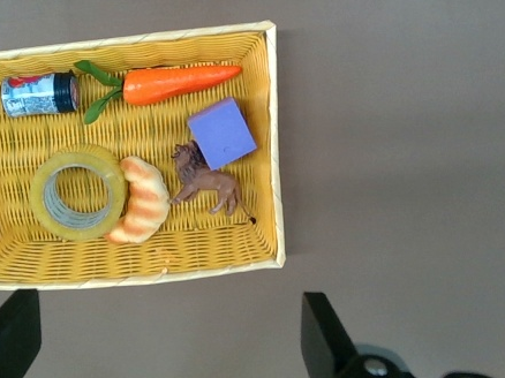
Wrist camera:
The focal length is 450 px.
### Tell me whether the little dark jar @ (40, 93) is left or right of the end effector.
Confirmed: left.

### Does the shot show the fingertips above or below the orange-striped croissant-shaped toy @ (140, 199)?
The fingertips appear below the orange-striped croissant-shaped toy @ (140, 199) in the shot.

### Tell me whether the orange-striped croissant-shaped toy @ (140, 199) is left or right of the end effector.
Confirmed: left.

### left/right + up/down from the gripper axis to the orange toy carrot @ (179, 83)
Aligning the claw with the orange toy carrot @ (179, 83) in the tool frame takes 1.6 centimeters left and 8.4 centimeters up.

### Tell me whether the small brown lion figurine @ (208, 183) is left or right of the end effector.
Confirmed: right.

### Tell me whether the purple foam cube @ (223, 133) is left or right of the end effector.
Confirmed: right.

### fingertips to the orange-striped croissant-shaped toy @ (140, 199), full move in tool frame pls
It's 6.5 centimeters left, 5.9 centimeters down and 38.3 centimeters forward in the gripper's frame.

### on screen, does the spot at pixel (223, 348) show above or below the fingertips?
In the frame, the spot at pixel (223, 348) is below the fingertips.

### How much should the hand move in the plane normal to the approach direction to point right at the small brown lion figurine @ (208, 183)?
To line the gripper up with the small brown lion figurine @ (208, 183) in its own frame, it should move 1.9 centimeters right and 3.8 centimeters down.

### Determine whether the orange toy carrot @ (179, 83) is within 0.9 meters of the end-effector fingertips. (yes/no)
Yes

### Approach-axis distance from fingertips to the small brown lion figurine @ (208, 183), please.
Something like 38.2 centimeters.

